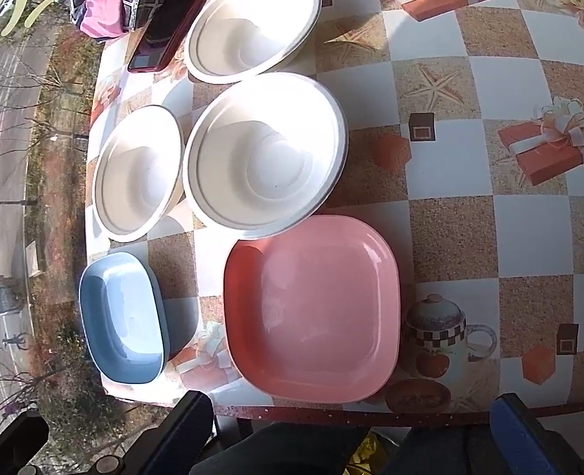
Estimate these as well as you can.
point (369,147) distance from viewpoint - 9.8 in
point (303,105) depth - 9.5 in
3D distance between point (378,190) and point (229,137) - 5.1 in
